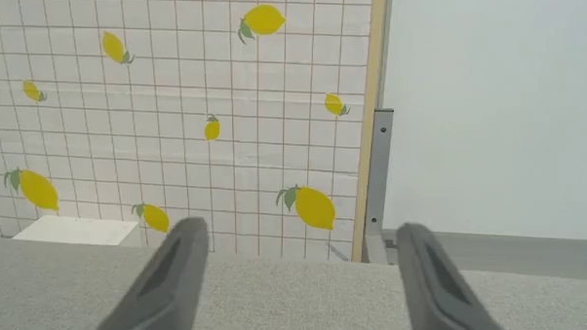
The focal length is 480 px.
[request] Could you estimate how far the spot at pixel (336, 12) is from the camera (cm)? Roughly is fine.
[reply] Maybe 84 centimeters.
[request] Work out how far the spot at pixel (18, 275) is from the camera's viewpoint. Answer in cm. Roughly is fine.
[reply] 42 centimeters.
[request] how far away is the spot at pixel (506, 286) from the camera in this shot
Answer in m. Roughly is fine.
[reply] 0.43 meters or so.
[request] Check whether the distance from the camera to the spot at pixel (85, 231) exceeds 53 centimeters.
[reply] yep
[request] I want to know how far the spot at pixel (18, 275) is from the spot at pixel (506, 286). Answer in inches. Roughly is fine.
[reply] I get 17 inches.
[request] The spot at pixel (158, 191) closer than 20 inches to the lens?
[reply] nope
